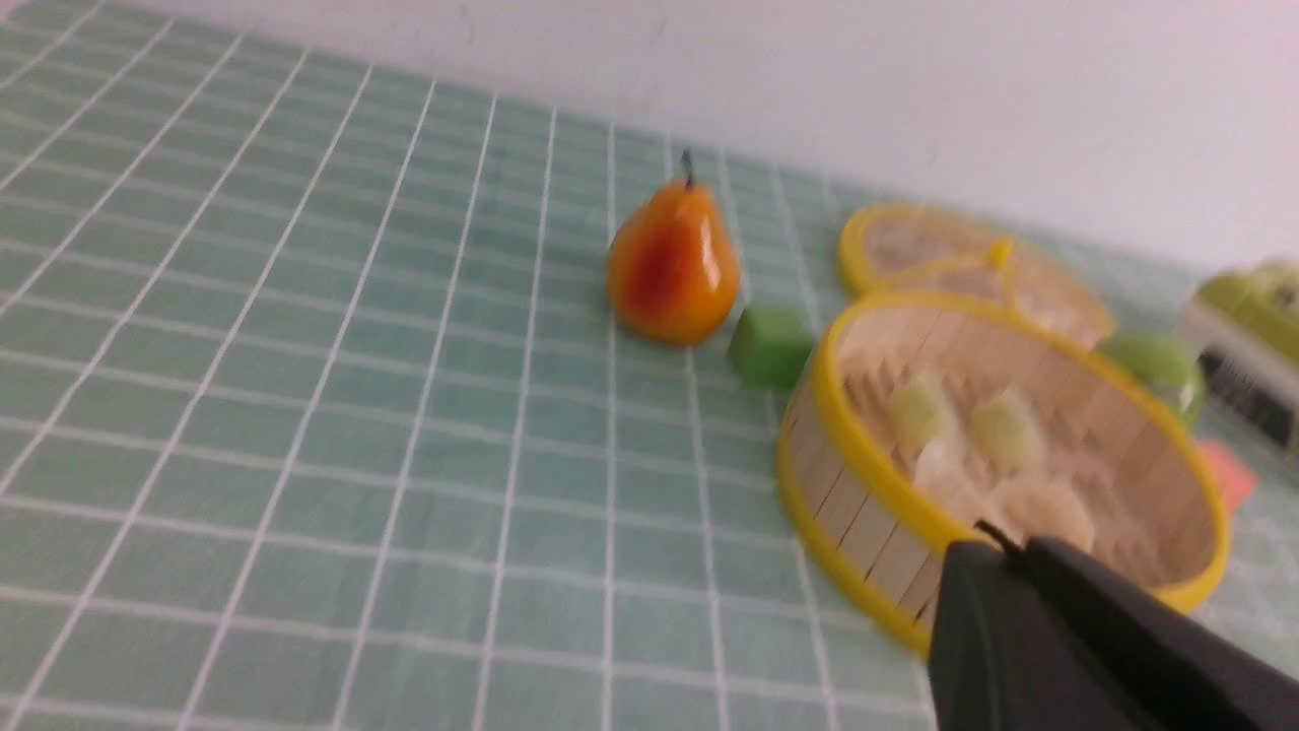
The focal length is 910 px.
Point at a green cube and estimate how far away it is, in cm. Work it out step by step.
Position in the image: (768, 351)
Opposite edges: (754, 386), (786, 310)
Size in the image = √((786 − 754)² + (386 − 310)²) = 82 px
Real size ≈ 5.0 cm
Distance = focal length × real size ÷ size in the image = 910 × 5.0 ÷ 82 = 55.5 cm
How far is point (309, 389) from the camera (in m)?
0.45
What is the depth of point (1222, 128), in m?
0.83
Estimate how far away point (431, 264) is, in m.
0.56
